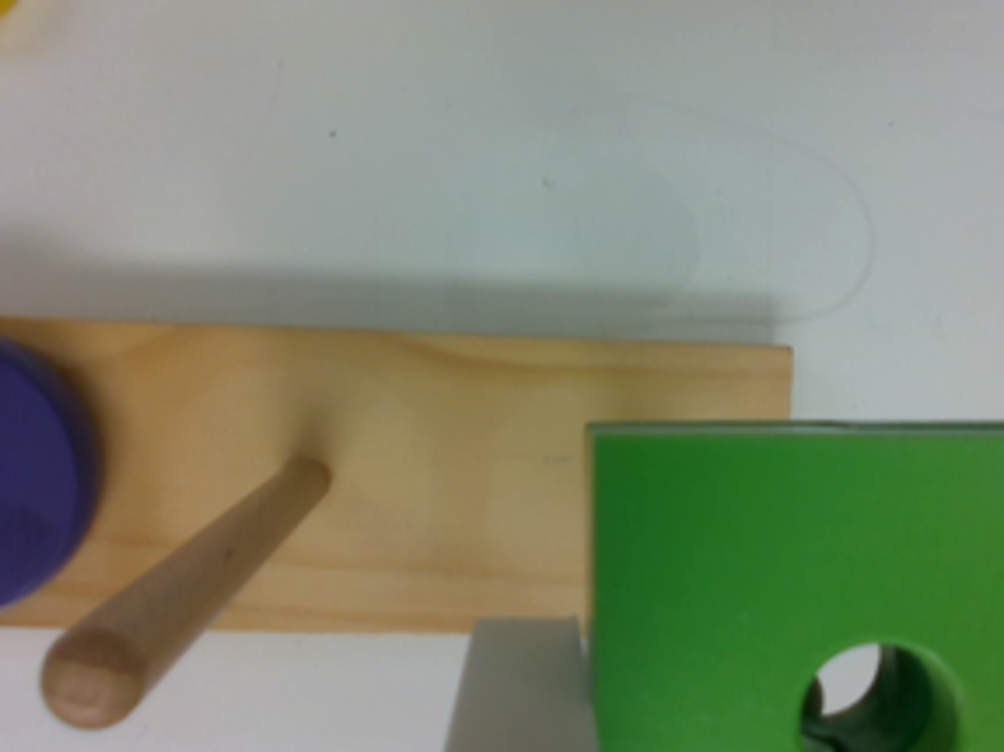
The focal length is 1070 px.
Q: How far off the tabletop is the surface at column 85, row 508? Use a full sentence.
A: Relative to the tabletop, the height of the surface at column 85, row 508 is 32 mm.
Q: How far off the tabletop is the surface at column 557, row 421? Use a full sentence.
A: The surface at column 557, row 421 is 20 mm above the tabletop.
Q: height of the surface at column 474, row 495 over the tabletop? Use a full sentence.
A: The surface at column 474, row 495 is 19 mm above the tabletop.
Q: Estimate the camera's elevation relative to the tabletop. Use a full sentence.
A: The camera is 328 mm above the tabletop.
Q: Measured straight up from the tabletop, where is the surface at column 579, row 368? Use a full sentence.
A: The surface at column 579, row 368 is 21 mm above the tabletop.
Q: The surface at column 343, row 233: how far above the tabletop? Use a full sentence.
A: Measured up from the tabletop, the surface at column 343, row 233 is at 0 mm.
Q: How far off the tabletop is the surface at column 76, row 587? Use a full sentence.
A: The surface at column 76, row 587 is 17 mm above the tabletop.
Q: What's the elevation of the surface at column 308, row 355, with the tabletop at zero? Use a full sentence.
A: The surface at column 308, row 355 is 20 mm above the tabletop.
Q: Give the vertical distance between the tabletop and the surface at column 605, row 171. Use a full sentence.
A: Relative to the tabletop, the height of the surface at column 605, row 171 is 0 mm.
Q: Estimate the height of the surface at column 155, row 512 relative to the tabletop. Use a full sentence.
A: The surface at column 155, row 512 is 18 mm above the tabletop.
